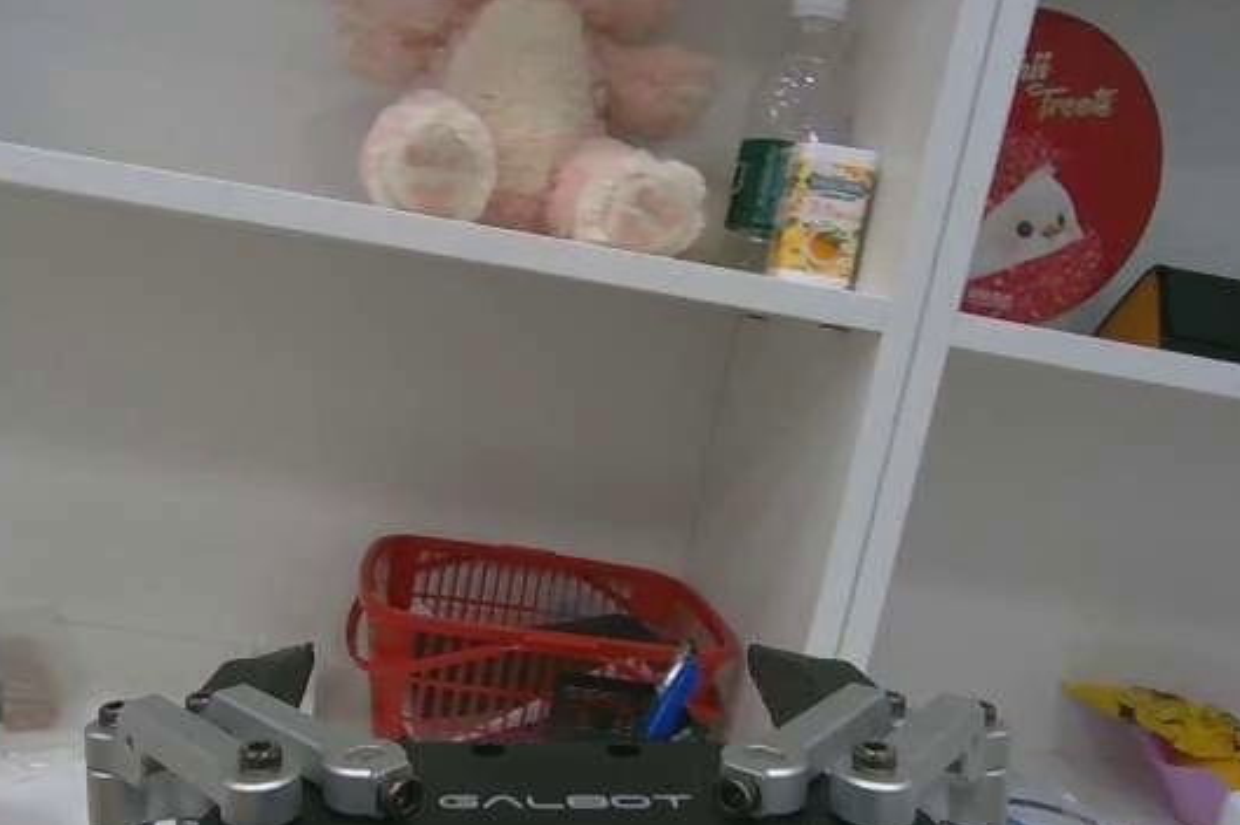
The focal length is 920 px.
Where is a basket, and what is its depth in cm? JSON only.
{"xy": [460, 650], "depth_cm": 56.1}
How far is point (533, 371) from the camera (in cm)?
71.7
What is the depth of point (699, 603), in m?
0.677
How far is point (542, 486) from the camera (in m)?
0.734
